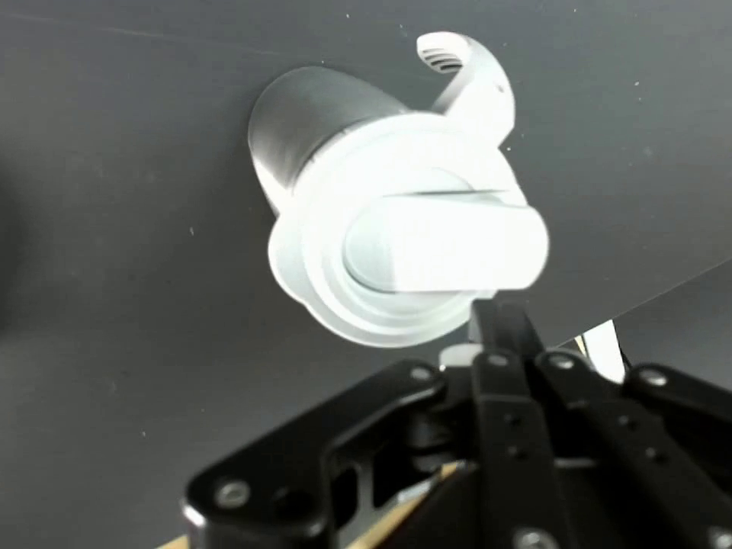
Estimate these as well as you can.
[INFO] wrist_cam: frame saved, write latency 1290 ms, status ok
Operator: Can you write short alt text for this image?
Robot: A black robotic gripper reaches toward a white lidded container with a curved handle on a dark surface.
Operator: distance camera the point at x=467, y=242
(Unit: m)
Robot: 0.186
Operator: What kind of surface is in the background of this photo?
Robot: It is a smooth, dark grey surface with a few small light specks.
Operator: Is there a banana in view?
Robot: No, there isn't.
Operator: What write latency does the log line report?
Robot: The log line reports a write latency of 1290 ms.
